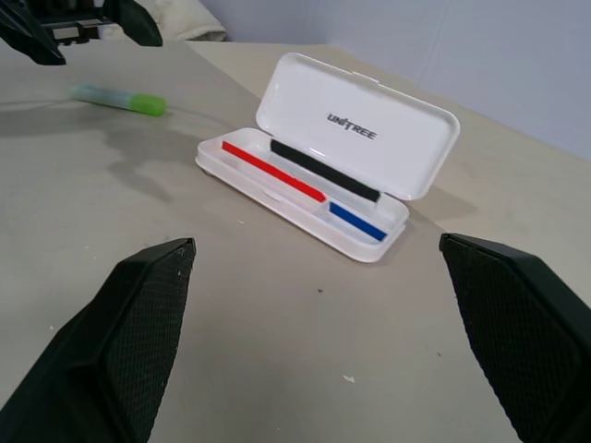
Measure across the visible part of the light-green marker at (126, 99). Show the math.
True size ≈ 11.1 cm
Edges: (74, 89), (166, 108)
Size in the image = √((166 − 74)² + (108 − 89)²) = 94 px
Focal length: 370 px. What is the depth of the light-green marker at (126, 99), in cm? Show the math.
Distance from the camera = focal length × true size ÷ size in the image = 370 × 11.1 ÷ 94 = 43.7 cm
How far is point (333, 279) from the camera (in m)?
0.255
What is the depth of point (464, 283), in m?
0.090
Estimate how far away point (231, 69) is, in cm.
61.6
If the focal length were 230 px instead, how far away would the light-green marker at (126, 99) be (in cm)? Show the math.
Distance from the camera = focal length × true size ÷ size in the image = 230 × 11.1 ÷ 94 = 27.2 cm
